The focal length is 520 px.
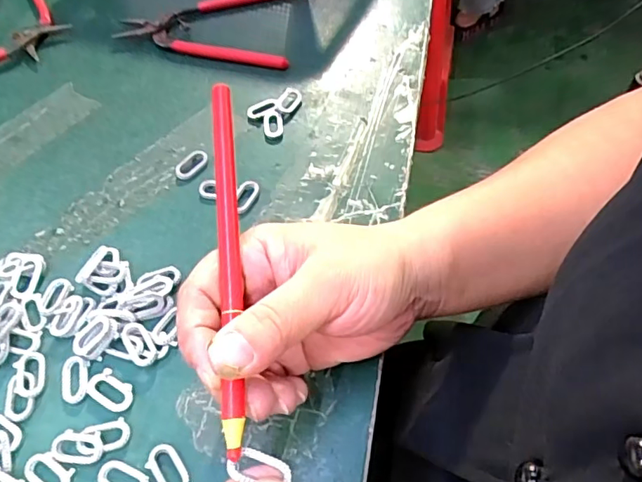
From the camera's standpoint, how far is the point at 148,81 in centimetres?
40.2

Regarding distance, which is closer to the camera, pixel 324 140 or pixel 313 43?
pixel 324 140

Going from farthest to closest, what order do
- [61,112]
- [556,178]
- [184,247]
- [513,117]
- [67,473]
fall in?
[513,117]
[61,112]
[184,247]
[556,178]
[67,473]

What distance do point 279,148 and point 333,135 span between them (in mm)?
39

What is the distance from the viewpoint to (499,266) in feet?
0.850

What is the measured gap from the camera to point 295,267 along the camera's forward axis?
0.712 ft

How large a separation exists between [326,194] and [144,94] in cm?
17.3

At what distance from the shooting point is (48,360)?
271mm

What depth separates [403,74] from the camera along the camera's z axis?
1.279 ft

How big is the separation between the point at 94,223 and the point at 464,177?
3.635ft

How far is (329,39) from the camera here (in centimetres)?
42.9

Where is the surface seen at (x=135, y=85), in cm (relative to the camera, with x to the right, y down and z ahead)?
(-14.4, -12.0, 39.9)

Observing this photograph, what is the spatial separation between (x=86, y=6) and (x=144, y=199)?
0.244 m

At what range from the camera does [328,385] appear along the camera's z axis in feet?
0.842

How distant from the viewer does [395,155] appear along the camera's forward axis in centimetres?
34.4

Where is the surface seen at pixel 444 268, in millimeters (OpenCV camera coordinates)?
(58, 13, 243)

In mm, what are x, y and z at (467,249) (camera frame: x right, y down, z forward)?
(70, 4, 248)

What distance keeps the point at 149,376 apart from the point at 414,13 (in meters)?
0.358

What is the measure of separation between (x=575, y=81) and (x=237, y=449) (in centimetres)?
164.2

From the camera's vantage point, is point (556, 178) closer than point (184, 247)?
Yes

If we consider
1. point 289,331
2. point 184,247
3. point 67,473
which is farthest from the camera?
point 184,247

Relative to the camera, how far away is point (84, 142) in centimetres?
36.7
